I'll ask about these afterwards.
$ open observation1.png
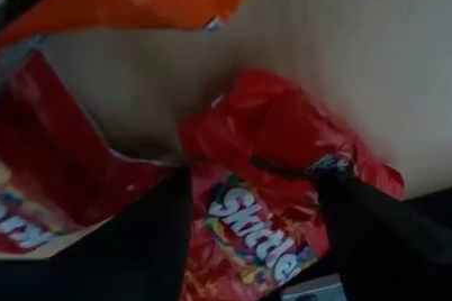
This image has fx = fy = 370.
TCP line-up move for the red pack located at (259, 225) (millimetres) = 2 right / 11 down
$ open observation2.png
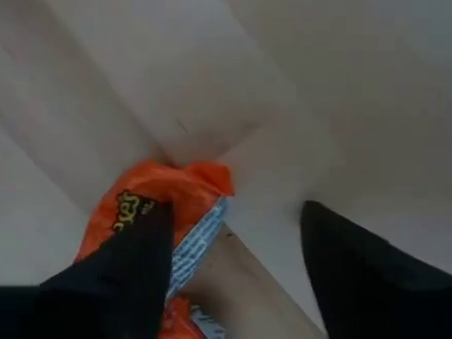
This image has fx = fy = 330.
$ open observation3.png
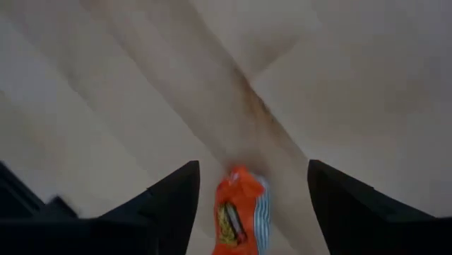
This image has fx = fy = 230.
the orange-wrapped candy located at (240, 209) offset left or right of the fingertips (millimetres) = 4 left
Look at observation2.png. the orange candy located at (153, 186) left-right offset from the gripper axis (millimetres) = 25 left
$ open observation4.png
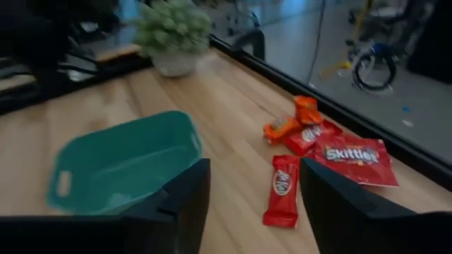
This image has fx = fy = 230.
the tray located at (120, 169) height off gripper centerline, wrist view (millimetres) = 105 down
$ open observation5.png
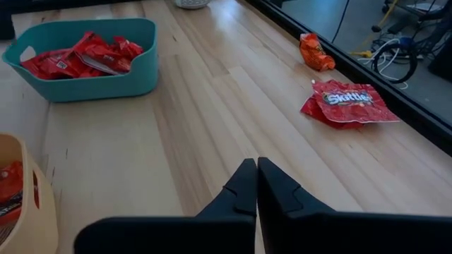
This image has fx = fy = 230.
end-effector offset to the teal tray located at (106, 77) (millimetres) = 147 left / 19 up / 161 forward
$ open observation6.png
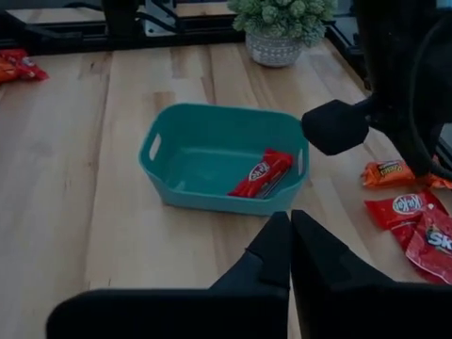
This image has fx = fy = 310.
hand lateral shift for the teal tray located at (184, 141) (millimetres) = 91 left
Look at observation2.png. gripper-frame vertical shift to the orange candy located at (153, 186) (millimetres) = 12 up
